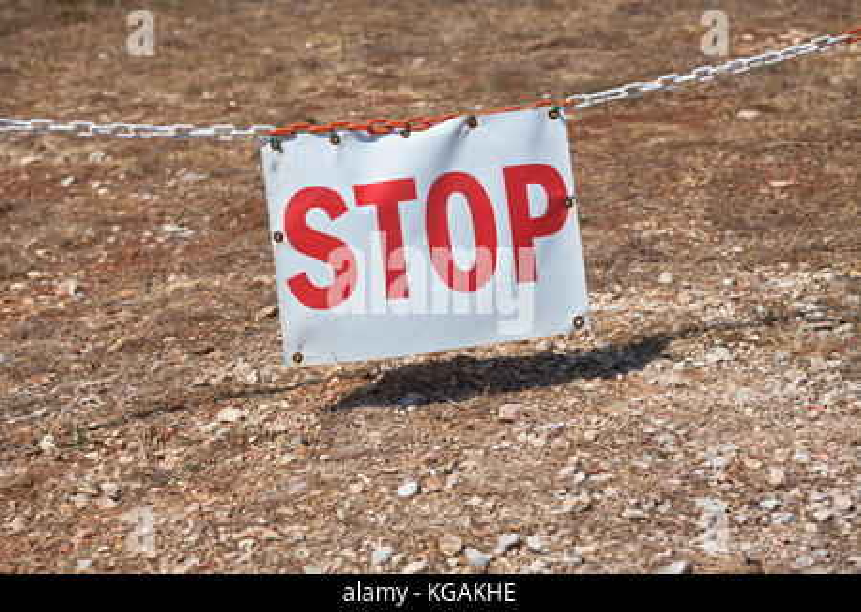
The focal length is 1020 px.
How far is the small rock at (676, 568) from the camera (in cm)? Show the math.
Edges: (659, 570), (690, 568)
Real span ≈ 8.1 cm
Apparent span = √((690 - 659)² + (570 - 568)²) = 31 px
Depth = focal length · real span / apparent span = 1020 · 8.1 / 31 = 266.5 cm
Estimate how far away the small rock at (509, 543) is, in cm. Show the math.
Edges: (494, 550), (521, 538)
Real span ≈ 8.4 cm
Apparent span = √((521 - 494)² + (550 - 538)²) = 30 px
Depth = focal length · real span / apparent span = 1020 · 8.4 / 30 = 285.6 cm
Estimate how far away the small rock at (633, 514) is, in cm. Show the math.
Edges: (620, 513), (648, 515)
Real span ≈ 7.9 cm
Apparent span = √((648 - 620)² + (515 - 513)²) = 28 px
Depth = focal length · real span / apparent span = 1020 · 7.9 / 28 = 287.8 cm
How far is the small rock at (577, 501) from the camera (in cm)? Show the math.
Edges: (563, 510), (591, 497)
Real span ≈ 9.1 cm
Apparent span = √((591 - 563)² + (510 - 497)²) = 31 px
Depth = focal length · real span / apparent span = 1020 · 9.1 / 31 = 299.4 cm
